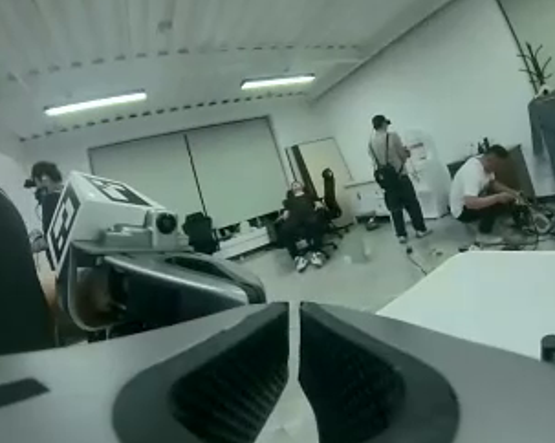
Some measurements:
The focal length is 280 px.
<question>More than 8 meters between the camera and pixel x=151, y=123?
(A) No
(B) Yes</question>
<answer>A</answer>
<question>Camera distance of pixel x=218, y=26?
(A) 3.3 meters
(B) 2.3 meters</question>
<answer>B</answer>
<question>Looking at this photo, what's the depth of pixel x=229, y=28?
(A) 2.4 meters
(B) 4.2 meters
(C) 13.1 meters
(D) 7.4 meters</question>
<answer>A</answer>
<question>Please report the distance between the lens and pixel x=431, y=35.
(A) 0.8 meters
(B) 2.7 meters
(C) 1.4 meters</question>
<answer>B</answer>
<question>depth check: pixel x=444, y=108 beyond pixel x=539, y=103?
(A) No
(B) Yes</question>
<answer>B</answer>
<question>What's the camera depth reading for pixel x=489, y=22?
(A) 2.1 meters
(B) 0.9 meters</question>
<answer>A</answer>
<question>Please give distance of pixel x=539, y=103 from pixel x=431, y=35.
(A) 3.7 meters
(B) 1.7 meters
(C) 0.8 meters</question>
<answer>B</answer>
